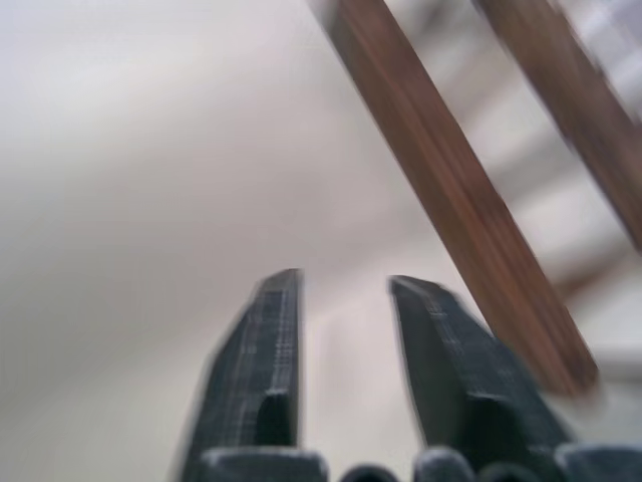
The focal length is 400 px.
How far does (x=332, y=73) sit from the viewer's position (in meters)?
0.20

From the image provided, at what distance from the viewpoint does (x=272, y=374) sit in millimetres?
61

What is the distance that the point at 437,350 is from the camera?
68mm

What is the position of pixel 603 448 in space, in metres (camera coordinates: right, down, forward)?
(0.040, 0.029, 0.054)

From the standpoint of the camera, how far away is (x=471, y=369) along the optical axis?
62 mm

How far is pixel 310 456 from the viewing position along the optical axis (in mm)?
55

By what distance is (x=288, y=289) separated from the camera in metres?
0.08

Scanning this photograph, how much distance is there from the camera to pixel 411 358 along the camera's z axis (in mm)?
76

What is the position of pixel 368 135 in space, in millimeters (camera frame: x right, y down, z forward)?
(27, -52, 193)

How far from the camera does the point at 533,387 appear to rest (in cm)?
6.1

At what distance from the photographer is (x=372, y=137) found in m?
0.19
